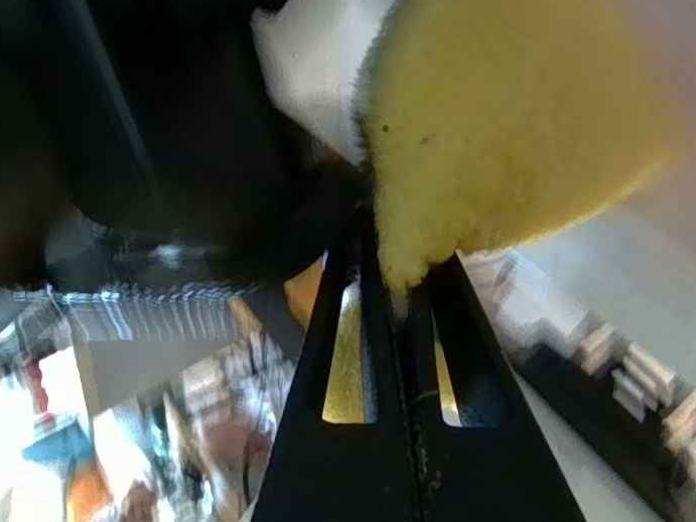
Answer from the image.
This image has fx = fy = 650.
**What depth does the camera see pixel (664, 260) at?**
0.312 m

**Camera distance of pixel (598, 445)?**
0.443 m

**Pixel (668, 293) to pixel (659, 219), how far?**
0.037 m

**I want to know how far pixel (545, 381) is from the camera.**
0.472 m

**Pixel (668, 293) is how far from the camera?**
0.317 m

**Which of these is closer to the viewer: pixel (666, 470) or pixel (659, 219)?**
pixel (659, 219)

